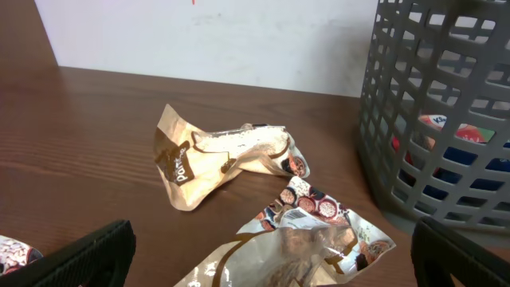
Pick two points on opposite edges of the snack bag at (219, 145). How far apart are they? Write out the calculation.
Physical size ≈ 16.8 cm
Edges: (156, 164), (284, 126)
Apparent size = √((284 − 156)² + (164 − 126)²) = 134 px
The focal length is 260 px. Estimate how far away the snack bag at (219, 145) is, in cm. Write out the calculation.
Depth = focal length × physical size / apparent size = 260 × 16.8 / 134 = 32.6 cm
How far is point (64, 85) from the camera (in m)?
0.552
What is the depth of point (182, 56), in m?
0.599
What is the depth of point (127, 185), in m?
0.324
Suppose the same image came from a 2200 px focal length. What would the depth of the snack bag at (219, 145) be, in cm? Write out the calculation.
Depth = focal length × physical size / apparent size = 2200 × 16.8 / 134 = 275.8 cm
